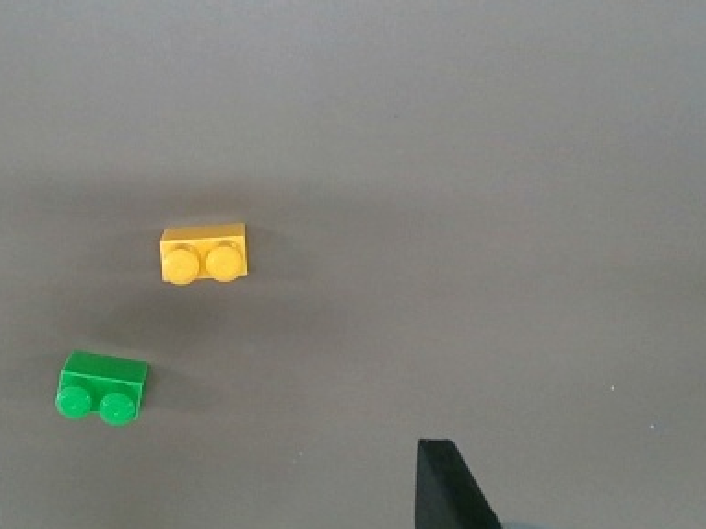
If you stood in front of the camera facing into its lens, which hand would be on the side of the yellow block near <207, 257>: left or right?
right
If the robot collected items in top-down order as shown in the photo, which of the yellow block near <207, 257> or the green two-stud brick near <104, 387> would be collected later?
the green two-stud brick
